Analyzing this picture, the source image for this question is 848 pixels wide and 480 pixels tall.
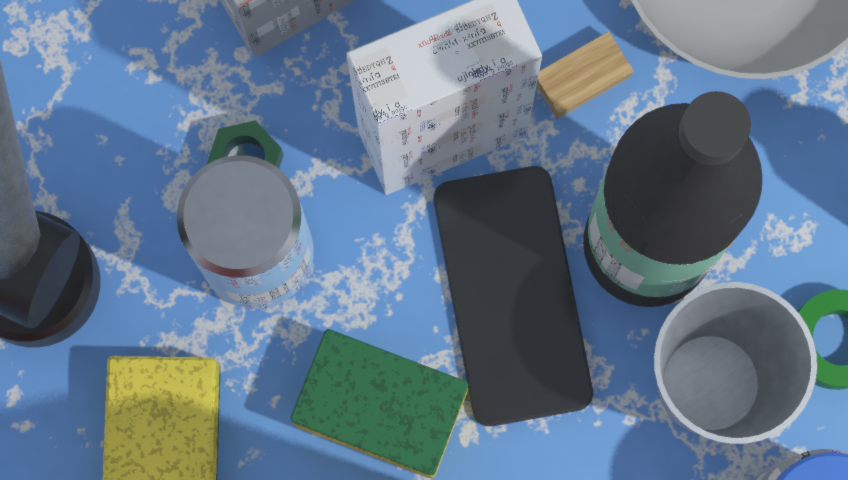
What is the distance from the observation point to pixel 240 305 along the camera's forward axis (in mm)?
1204

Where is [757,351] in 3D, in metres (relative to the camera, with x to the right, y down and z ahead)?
(0.189, 0.063, 1.186)

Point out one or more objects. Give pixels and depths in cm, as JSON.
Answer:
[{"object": "sponge", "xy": [379, 403], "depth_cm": 117.0}, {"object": "cup", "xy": [734, 363], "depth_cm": 120.3}]

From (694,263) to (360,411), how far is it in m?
0.219

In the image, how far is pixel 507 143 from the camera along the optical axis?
1228 mm

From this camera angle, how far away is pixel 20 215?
3.398 ft

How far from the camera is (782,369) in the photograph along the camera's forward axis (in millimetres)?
1153

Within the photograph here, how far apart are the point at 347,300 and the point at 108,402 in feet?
0.491

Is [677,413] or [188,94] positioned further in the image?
[188,94]

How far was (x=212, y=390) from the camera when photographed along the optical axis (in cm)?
117.7

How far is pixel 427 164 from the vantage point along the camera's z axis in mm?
1190

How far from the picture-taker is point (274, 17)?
3.901 feet

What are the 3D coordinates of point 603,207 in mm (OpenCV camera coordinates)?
(93, -17, 1080)

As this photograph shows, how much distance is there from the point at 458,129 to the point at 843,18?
250mm

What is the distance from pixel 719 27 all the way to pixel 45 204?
1.349 ft

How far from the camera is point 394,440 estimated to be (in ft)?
3.826

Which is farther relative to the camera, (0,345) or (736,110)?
(0,345)

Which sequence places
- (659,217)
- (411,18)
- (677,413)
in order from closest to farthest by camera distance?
(659,217) → (677,413) → (411,18)
